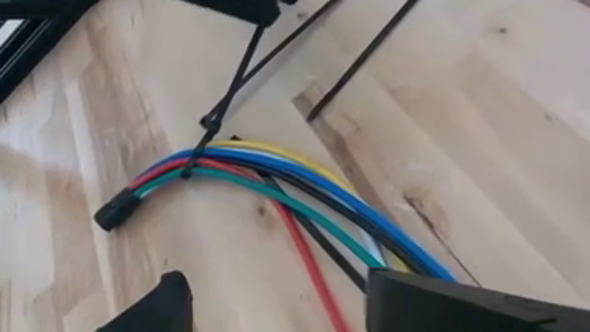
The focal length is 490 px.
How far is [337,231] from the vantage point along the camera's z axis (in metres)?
0.246

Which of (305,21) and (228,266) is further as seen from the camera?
(305,21)

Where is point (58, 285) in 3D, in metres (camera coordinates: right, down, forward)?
(-0.179, 0.091, 0.347)

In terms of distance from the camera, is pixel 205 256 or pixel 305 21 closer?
pixel 205 256

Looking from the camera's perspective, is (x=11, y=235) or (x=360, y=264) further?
(x=11, y=235)

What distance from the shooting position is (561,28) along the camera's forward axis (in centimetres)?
24.7

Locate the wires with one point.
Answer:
[276,191]

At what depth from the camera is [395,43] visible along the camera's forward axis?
0.961ft

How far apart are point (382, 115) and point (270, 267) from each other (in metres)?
0.101

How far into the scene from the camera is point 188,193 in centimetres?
32.1

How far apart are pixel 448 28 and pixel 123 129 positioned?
0.837 feet

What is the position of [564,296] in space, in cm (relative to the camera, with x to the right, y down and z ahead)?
(10.0, 4.9, 19.3)

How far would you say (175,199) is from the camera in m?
0.325

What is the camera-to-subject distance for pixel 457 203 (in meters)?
0.230

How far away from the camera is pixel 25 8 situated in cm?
51.1

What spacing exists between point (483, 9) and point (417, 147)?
0.083 meters

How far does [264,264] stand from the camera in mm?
265

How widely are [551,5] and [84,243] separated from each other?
0.327 m
